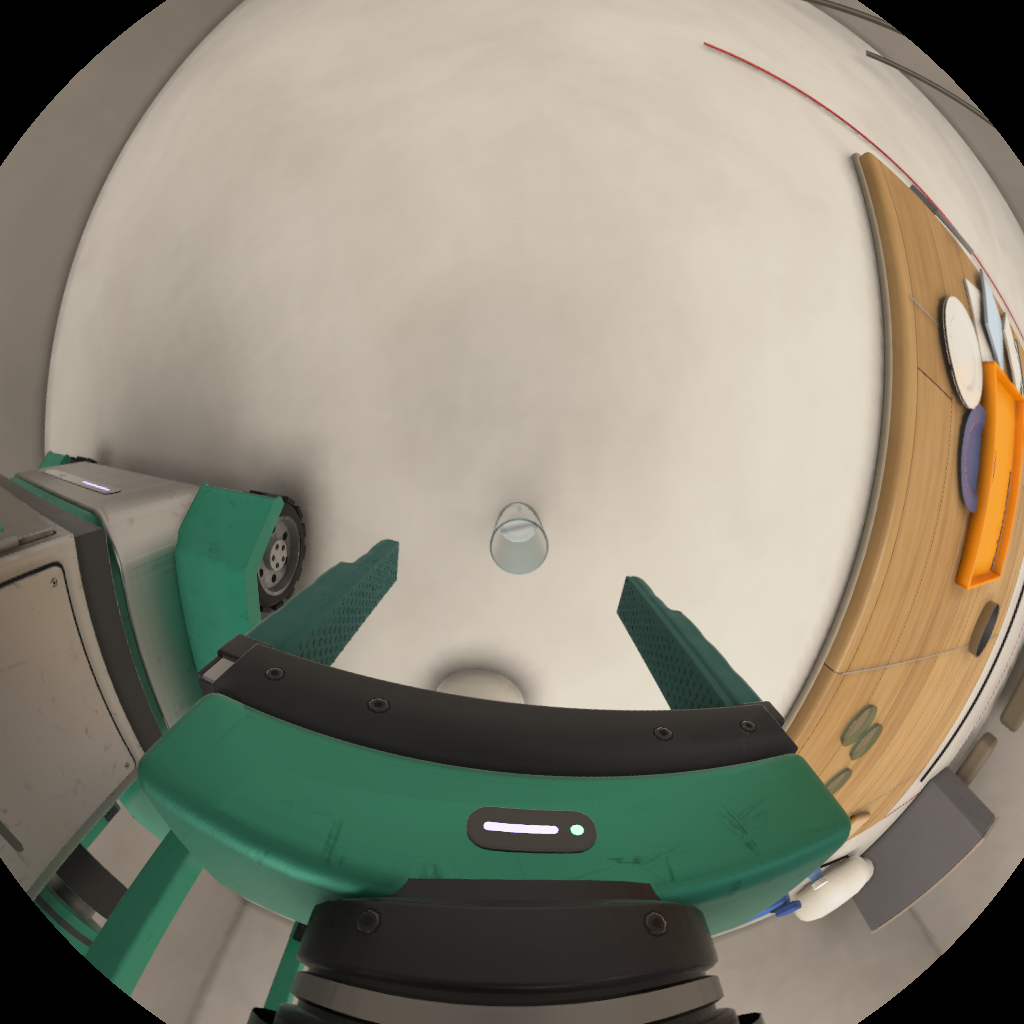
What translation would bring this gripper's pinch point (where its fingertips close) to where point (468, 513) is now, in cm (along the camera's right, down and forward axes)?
(-4.1, -3.6, 15.0)

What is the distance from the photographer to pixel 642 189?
11.04 inches

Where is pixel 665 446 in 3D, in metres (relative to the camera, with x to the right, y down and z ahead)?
(0.150, -0.064, 0.340)

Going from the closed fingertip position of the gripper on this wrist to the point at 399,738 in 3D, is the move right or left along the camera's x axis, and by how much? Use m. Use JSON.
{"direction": "left", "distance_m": 0.019}

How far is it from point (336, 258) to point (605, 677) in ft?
1.817

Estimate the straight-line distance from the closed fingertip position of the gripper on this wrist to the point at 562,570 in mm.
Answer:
170

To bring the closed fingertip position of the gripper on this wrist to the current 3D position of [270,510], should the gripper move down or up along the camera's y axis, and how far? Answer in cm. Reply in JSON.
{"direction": "up", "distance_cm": 3.9}

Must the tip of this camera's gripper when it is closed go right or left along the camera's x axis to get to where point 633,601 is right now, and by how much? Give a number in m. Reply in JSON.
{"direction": "right", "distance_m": 0.064}

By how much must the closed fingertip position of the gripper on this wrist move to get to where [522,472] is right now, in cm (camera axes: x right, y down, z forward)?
(1.0, -7.5, 14.2)

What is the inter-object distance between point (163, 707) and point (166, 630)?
71 mm

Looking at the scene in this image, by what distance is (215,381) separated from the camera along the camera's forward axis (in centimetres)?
32.4

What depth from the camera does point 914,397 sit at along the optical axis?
26.8cm

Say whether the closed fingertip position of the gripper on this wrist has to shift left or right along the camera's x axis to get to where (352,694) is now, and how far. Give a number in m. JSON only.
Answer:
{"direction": "left", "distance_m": 0.031}

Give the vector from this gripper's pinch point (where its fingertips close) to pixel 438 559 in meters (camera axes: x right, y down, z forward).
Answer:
(-0.073, 0.010, 0.160)

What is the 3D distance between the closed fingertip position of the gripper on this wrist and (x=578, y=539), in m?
0.168

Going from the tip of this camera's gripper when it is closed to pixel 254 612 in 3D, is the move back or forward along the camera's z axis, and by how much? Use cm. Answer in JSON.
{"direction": "forward", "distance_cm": 2.6}

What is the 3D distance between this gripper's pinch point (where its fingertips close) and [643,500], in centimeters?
20.2

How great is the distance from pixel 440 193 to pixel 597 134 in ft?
0.666

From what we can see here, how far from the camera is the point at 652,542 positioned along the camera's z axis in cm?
36.0

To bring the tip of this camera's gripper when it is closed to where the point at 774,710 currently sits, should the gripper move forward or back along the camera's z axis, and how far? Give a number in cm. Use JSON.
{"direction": "back", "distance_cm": 12.2}
